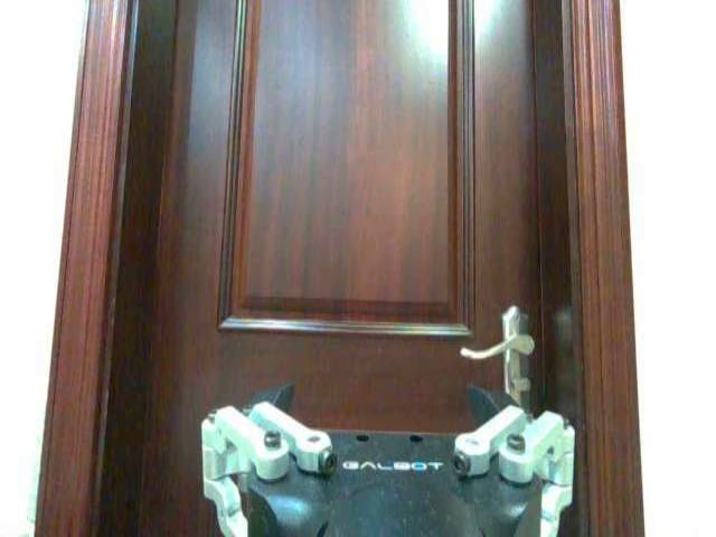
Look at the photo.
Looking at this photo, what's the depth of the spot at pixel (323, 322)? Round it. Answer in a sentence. Along the camera's viewing axis, the spot at pixel (323, 322) is 63 centimetres out.
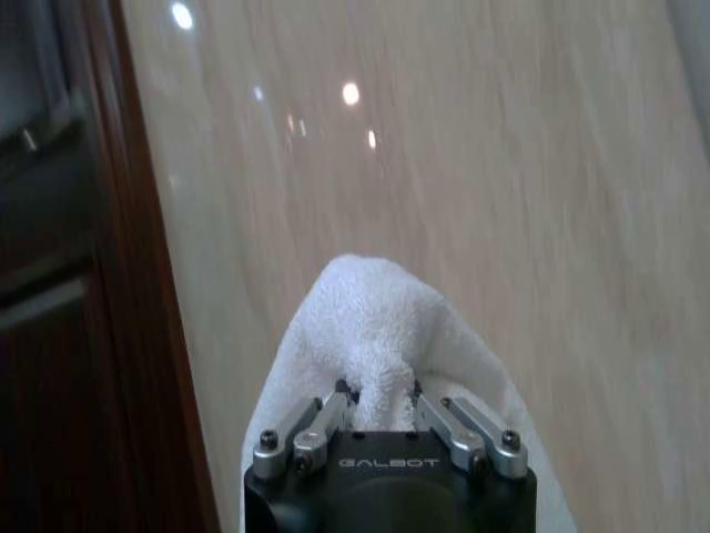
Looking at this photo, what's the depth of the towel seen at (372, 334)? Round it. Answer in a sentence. Along the camera's viewing axis, the towel seen at (372, 334) is 19 centimetres out.
